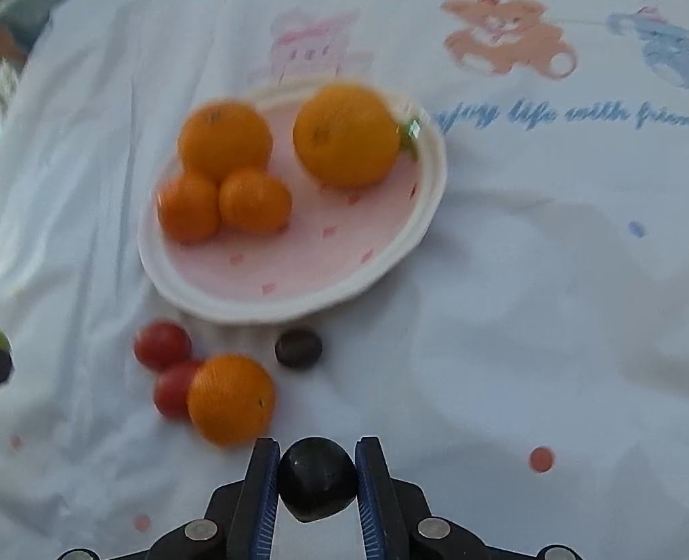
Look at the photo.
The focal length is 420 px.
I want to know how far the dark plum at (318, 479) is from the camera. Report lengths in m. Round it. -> 0.10 meters
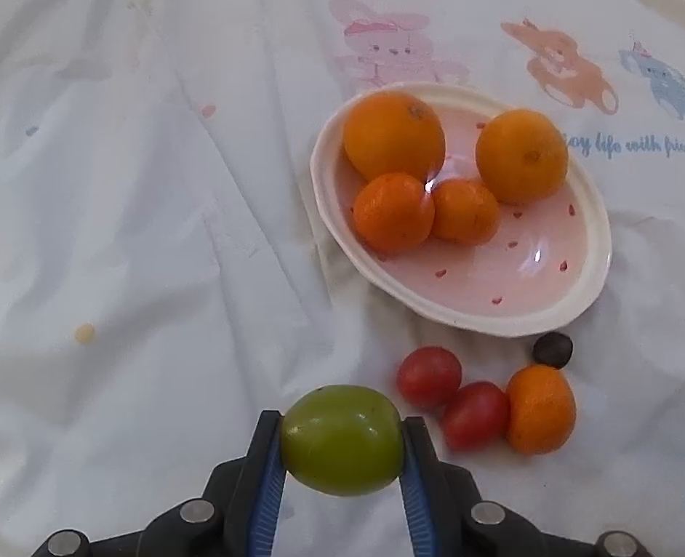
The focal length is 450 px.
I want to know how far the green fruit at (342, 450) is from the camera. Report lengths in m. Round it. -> 0.10 meters
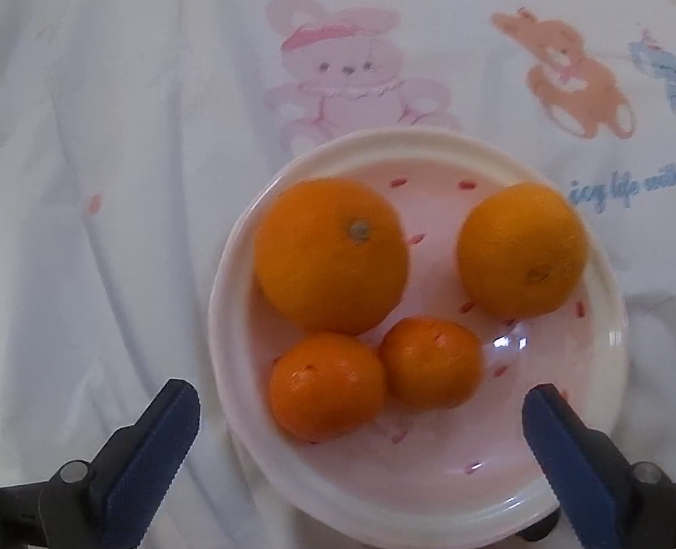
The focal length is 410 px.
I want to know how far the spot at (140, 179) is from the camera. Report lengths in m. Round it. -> 0.19 meters
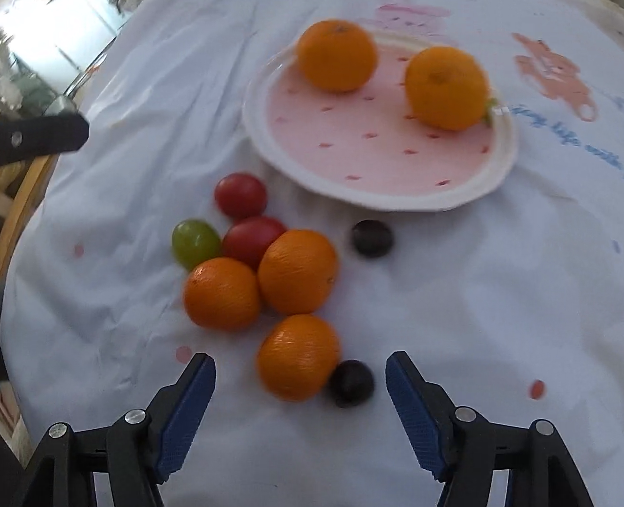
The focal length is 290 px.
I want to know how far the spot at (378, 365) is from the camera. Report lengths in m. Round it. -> 0.14 meters
